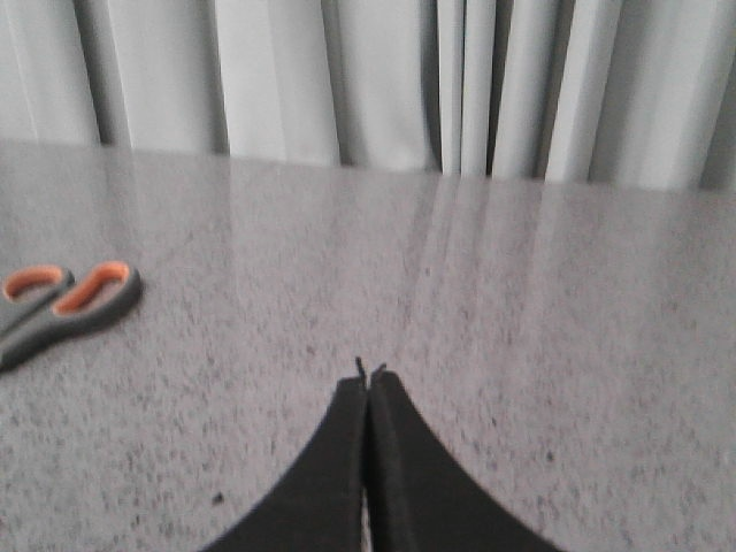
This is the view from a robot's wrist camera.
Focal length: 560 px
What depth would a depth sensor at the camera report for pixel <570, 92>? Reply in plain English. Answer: In camera coordinates, pixel <570, 92> has a depth of 57.4 cm.
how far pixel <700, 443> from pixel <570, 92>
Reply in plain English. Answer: The straight-line distance between pixel <700, 443> and pixel <570, 92> is 41.9 cm.
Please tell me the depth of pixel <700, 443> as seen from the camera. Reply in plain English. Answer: Pixel <700, 443> is at a depth of 24.3 cm.
